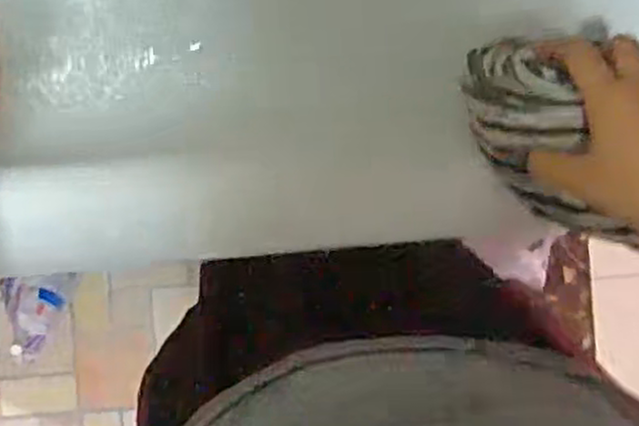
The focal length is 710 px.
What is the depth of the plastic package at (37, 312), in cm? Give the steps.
Edge pixels: (32, 277), (32, 359)
Real size ≈ 14.2 cm
Apparent size = 359 − 277 = 82 px
Depth = focal length × real size / apparent size = 710 × 14.2 / 82 = 123.0 cm
